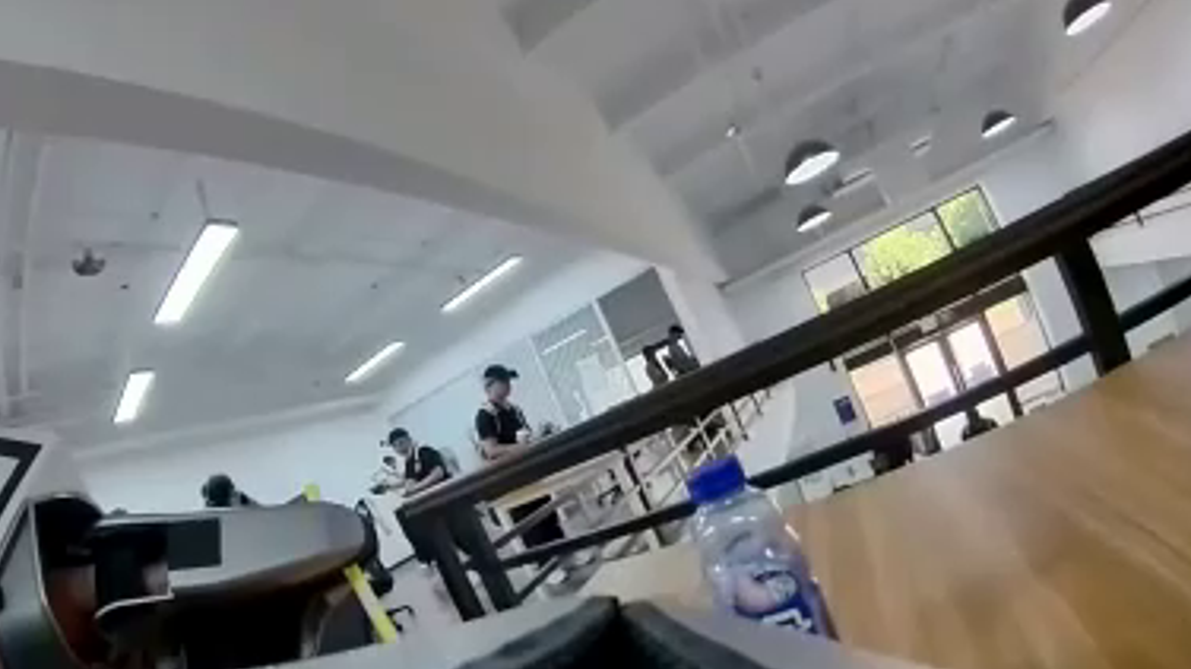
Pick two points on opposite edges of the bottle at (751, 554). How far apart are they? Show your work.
Physical size ≈ 6.5 cm
Edges: (703, 575), (797, 536)
Apparent size = √((797 - 703)² + (575 - 536)²) = 102 px
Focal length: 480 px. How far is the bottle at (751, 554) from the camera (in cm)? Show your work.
Depth = focal length · physical size / apparent size = 480 · 6.5 / 102 = 30.6 cm
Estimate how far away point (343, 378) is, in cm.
622.4
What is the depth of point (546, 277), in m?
6.020
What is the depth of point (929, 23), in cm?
412.3
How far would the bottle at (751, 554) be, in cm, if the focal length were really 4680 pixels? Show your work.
Depth = focal length · physical size / apparent size = 4680 · 6.5 / 102 = 298.2 cm
